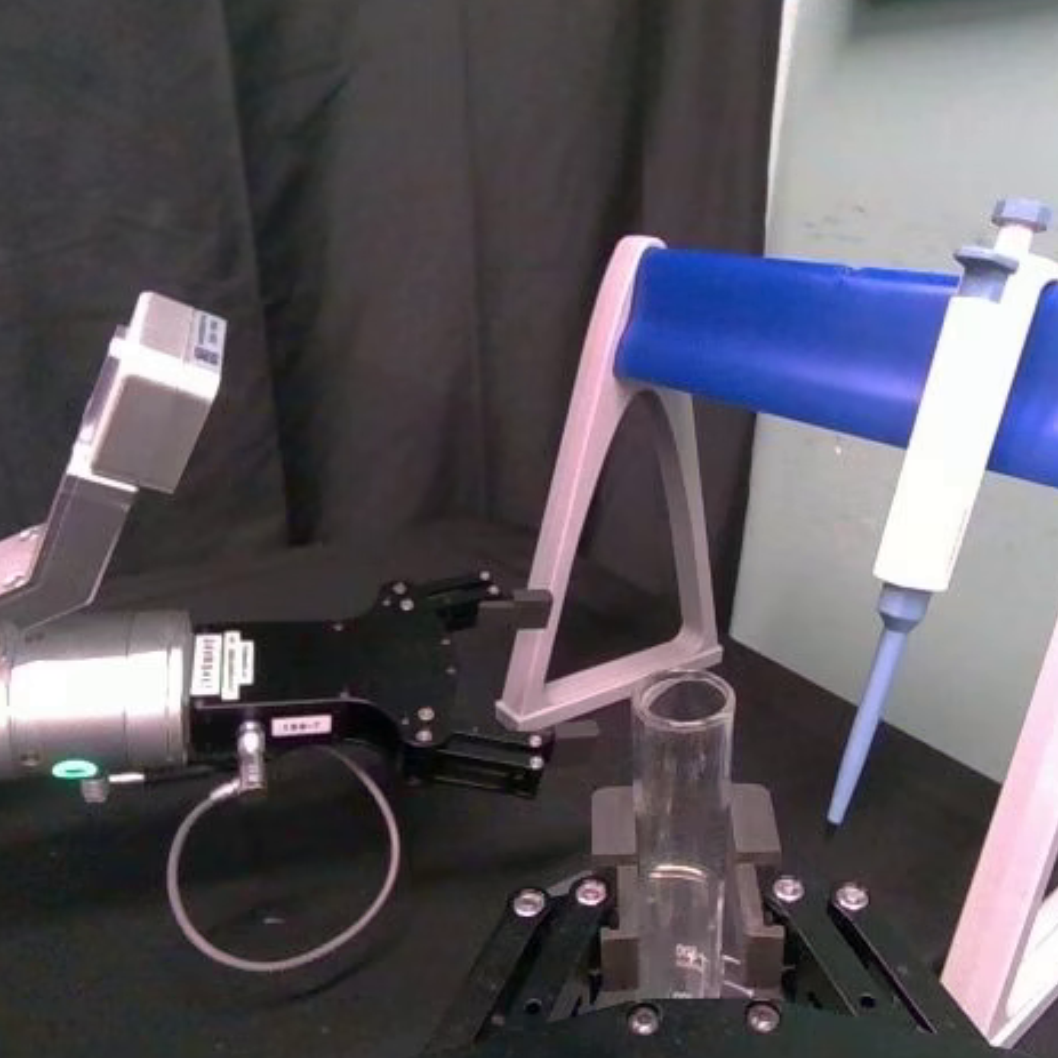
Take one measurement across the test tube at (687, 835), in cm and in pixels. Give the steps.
True size ≈ 1.5 cm
Endpoints: (636, 835), (730, 835)
Size in pixels = 730 − 636 = 94 px
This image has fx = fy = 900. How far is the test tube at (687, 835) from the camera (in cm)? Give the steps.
Distance from the camera = focal length × true size ÷ size in pixels = 900 × 1.5 ÷ 94 = 14.4 cm
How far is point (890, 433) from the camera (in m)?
0.363
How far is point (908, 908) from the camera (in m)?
0.409
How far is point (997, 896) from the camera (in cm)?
31.6
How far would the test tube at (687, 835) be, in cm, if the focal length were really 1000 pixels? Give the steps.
Distance from the camera = focal length × true size ÷ size in pixels = 1000 × 1.5 ÷ 94 = 16.0 cm
